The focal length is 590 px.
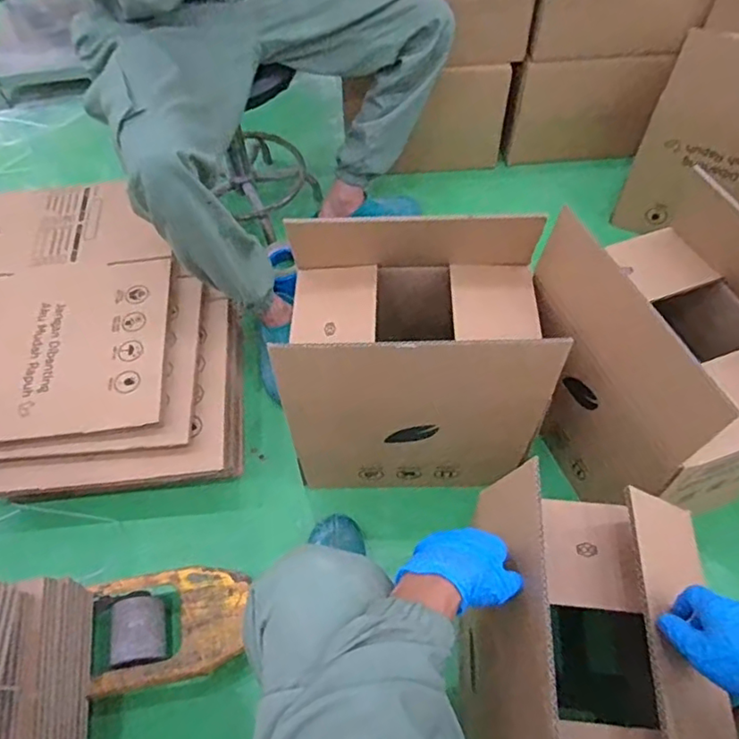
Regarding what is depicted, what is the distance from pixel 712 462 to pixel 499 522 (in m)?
0.350

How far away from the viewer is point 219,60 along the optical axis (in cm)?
97.3

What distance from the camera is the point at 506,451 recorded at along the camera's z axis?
92.7cm

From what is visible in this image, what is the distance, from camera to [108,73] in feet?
3.007

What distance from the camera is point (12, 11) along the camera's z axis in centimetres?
185.1

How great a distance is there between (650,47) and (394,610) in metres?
1.308

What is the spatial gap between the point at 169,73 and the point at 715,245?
1071 mm

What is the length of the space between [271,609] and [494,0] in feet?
4.135

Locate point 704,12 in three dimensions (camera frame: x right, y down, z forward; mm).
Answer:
(664, -697, 1228)

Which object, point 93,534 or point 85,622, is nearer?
point 85,622

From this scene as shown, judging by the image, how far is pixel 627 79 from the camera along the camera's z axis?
1281 millimetres

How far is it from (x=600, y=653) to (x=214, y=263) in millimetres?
863

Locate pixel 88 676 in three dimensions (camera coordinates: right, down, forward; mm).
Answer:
(-393, 434, 789)

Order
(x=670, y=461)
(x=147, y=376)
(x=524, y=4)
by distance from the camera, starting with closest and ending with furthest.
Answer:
(x=670, y=461) → (x=147, y=376) → (x=524, y=4)

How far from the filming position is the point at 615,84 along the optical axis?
1298mm

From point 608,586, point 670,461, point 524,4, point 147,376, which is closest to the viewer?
point 608,586

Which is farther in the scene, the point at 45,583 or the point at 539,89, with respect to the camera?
the point at 539,89

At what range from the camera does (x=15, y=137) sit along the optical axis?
5.472 feet

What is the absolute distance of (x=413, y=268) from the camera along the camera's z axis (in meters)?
0.934

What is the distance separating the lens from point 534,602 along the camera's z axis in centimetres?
54.8

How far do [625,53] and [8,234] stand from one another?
1302mm

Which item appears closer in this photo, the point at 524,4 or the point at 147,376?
the point at 147,376

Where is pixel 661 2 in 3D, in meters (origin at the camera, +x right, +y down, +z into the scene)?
(0.568, -0.703, 1.206)
